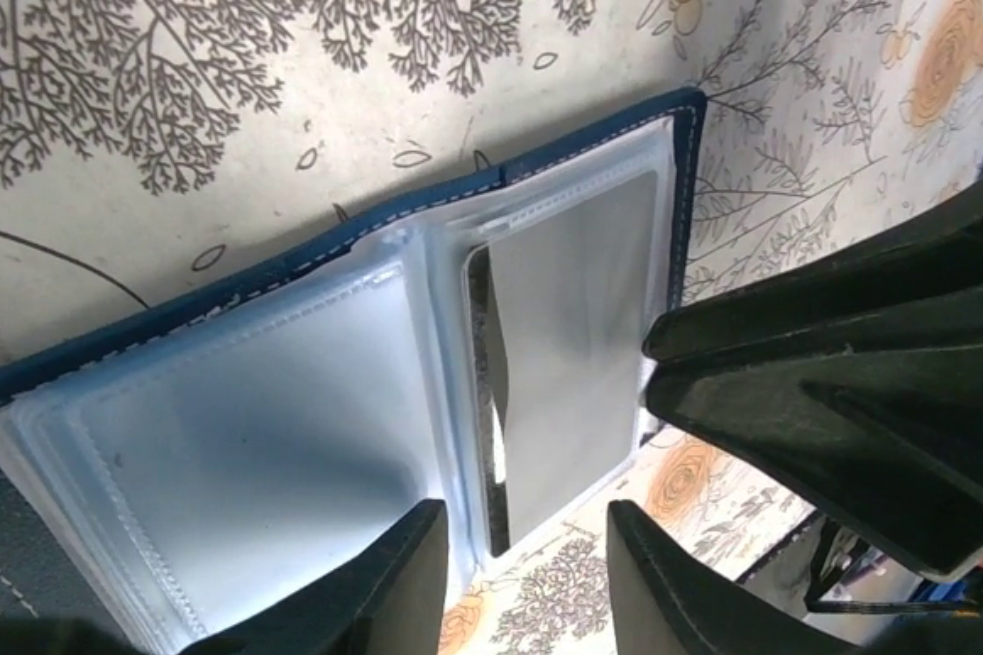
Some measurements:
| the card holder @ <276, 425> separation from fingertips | 5.2 centimeters |
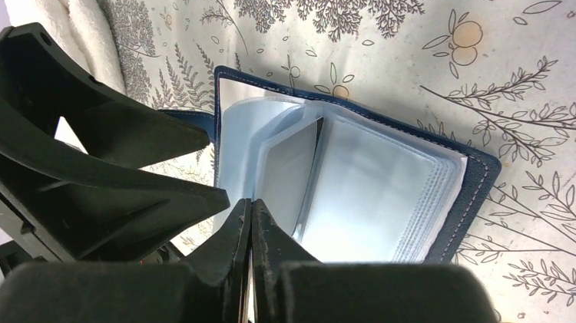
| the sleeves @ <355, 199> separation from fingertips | 6.4 centimeters |
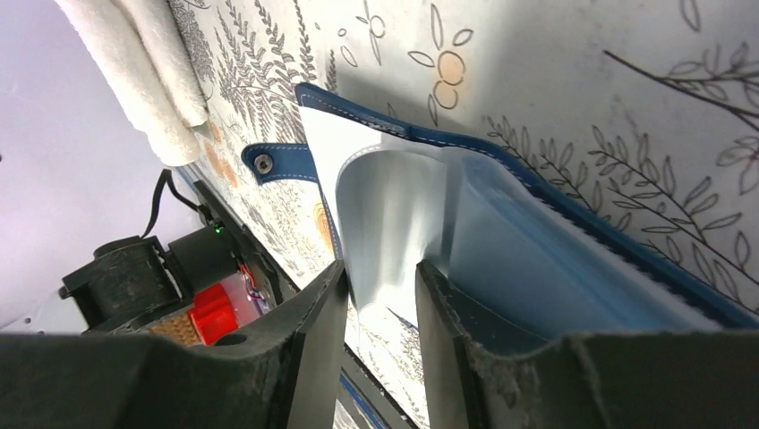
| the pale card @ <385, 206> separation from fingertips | 2.7 centimeters |
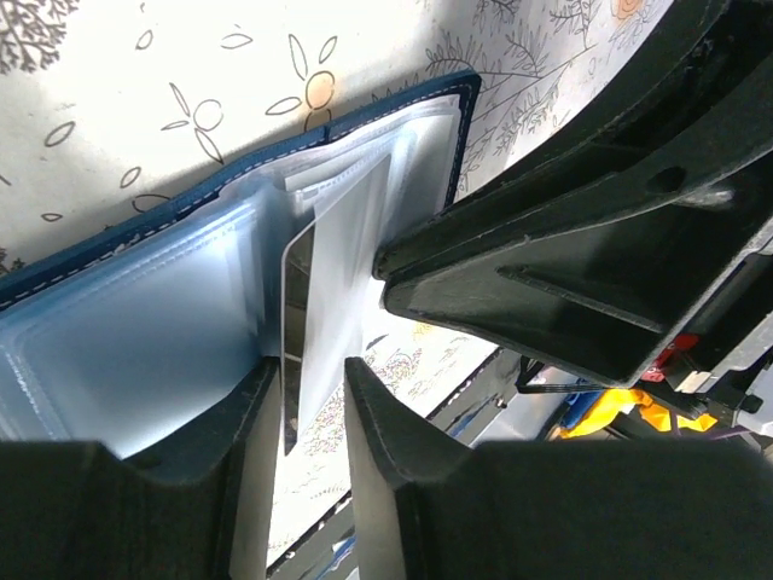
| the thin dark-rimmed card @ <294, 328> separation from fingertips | 1.7 centimeters |
